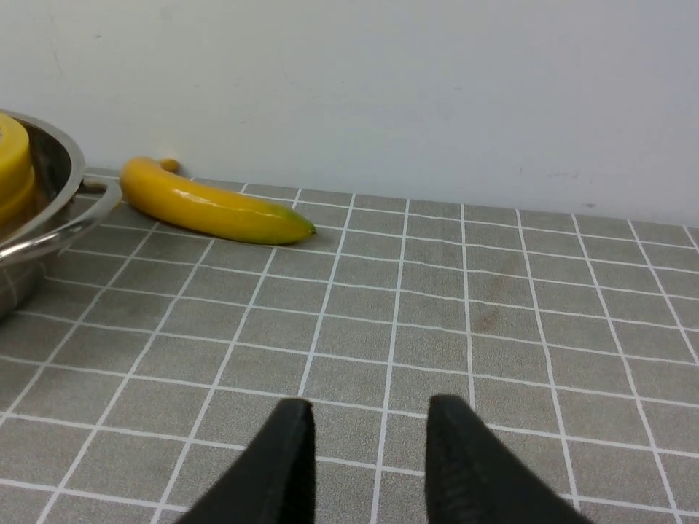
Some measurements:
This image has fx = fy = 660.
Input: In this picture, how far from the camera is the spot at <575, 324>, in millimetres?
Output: Around 407 millimetres.
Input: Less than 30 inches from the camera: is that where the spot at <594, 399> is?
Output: Yes.
